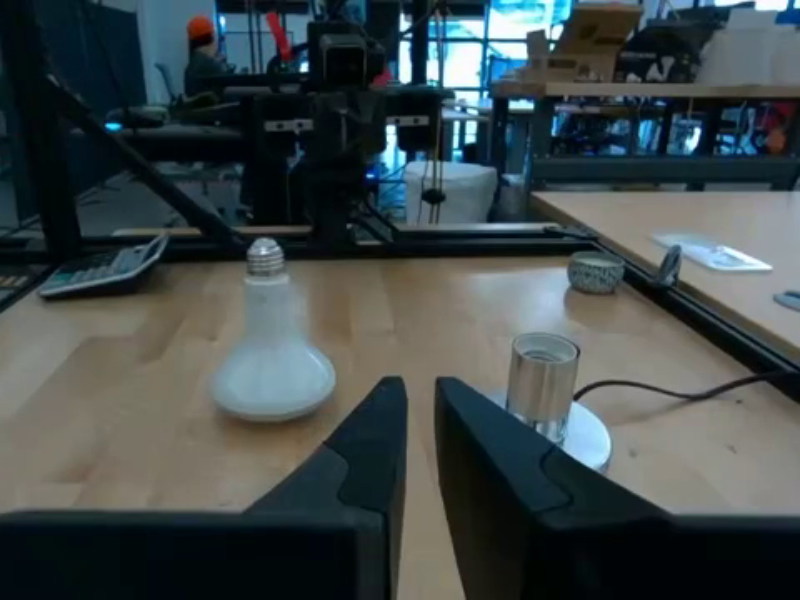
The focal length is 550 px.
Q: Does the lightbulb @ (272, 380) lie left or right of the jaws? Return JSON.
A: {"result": "left"}
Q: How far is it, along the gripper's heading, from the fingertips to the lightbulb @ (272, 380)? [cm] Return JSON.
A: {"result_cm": 23.4}
